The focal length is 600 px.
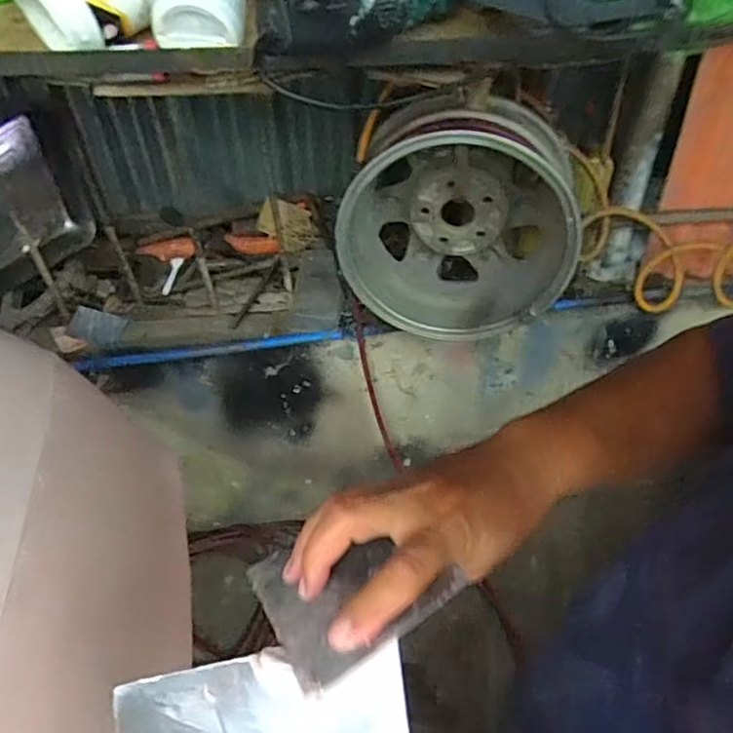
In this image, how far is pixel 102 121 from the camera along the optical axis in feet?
4.16

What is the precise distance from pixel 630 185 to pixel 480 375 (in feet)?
1.63

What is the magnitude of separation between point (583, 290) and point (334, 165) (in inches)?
24.91

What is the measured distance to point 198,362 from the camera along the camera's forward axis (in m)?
1.28

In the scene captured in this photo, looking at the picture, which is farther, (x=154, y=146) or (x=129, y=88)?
(x=154, y=146)

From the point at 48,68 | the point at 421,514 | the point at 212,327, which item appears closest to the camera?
the point at 421,514

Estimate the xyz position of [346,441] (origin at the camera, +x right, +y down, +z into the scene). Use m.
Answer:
(-0.050, 0.186, 1.502)

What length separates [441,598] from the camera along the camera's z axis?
30.7 centimetres

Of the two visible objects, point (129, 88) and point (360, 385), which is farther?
point (360, 385)

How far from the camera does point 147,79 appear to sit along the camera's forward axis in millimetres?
728

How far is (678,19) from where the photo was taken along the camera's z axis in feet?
2.29

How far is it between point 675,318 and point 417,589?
1.19m

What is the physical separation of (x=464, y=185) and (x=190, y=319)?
0.63 metres

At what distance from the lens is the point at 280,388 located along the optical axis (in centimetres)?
136.1

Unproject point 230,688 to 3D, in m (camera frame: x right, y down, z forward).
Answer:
(-0.067, 0.160, 0.299)

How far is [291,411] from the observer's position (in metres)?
1.42

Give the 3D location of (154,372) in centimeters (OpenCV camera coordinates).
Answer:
(-45.0, 1.3, 128.1)

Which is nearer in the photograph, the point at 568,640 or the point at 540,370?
the point at 568,640

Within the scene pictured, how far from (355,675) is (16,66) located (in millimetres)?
776

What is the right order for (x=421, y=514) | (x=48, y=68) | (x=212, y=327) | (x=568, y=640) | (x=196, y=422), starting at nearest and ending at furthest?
(x=421, y=514) < (x=568, y=640) < (x=48, y=68) < (x=212, y=327) < (x=196, y=422)

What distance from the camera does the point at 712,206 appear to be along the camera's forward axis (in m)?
1.22

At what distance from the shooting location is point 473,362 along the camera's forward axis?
4.408 feet

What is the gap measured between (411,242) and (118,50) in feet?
2.07
